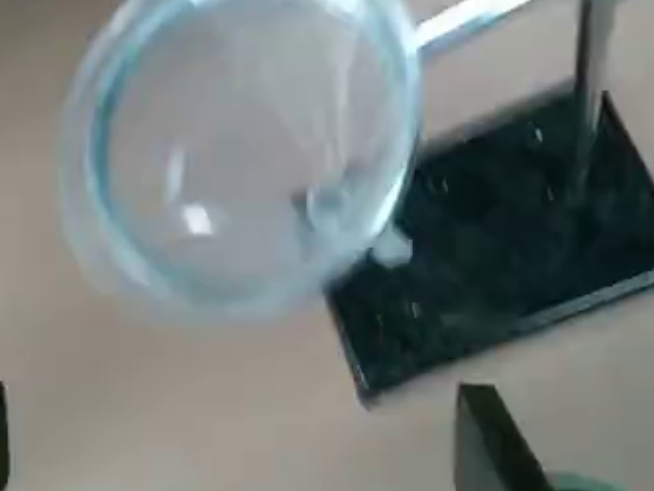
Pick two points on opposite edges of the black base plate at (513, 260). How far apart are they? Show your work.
Physical span ~ 20.1 cm
Edge pixels: (328, 296), (648, 175)
Span in the image = sqrt((648 - 328)**2 + (296 - 175)**2) = 342 px
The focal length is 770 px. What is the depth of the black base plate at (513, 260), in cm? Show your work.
Distance = focal length * physical span / span in the image = 770 * 20.1 / 342 = 45.3 cm
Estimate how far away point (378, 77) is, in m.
0.180
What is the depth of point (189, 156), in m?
0.194
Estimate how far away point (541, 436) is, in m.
0.429
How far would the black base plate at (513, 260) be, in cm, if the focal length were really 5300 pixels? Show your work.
Distance = focal length * physical span / span in the image = 5300 * 20.1 / 342 = 311.5 cm
